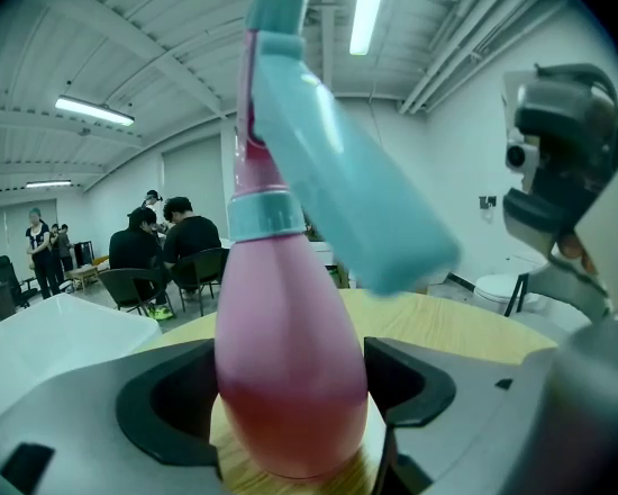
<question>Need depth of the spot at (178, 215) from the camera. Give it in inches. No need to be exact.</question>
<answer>44</answer>
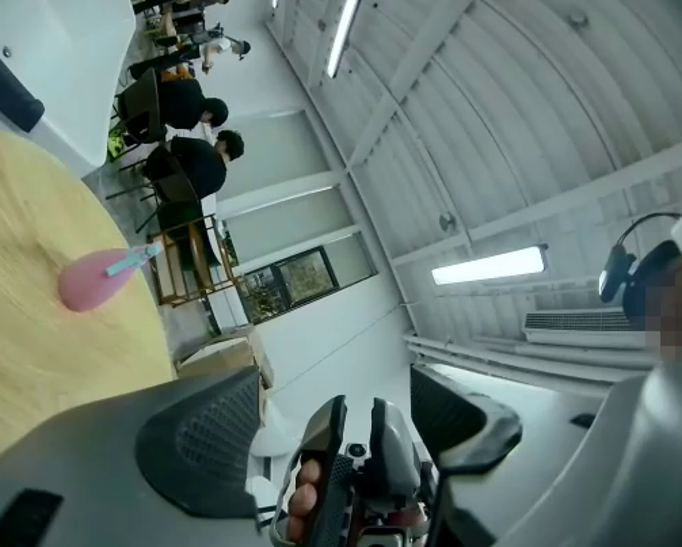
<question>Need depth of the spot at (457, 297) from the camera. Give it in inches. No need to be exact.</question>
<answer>85</answer>
